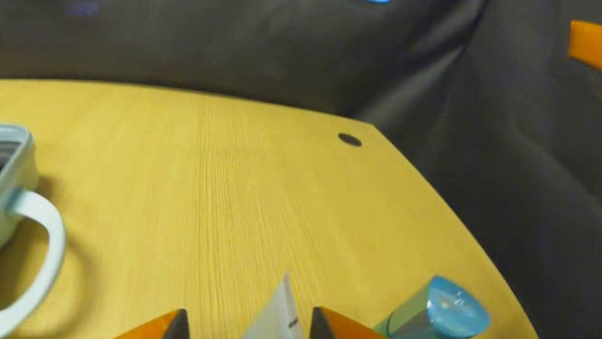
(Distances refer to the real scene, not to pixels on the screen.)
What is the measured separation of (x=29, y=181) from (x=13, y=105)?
34.0cm

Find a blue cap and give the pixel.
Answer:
(436, 317)

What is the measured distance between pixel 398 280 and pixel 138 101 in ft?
1.737

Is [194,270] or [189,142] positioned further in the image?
[189,142]

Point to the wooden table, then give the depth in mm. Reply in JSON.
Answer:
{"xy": [219, 176], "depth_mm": 357}

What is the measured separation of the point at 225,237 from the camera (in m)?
0.272

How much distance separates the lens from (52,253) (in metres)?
0.130

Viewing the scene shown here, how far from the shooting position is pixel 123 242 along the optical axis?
219 mm

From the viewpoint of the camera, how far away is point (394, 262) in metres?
0.322

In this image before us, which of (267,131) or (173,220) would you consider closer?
(173,220)

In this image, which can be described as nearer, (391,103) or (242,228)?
(242,228)

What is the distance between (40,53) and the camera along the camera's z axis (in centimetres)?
39.7

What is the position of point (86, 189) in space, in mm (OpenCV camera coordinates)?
(-227, 20, 257)

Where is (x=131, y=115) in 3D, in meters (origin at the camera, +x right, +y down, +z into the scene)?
(-0.275, -0.107, 0.426)

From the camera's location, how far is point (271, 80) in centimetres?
63.0

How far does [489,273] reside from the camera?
36.6 cm

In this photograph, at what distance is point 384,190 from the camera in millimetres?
471

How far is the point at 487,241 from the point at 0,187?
39.25 inches

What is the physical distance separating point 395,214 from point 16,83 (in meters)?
0.821
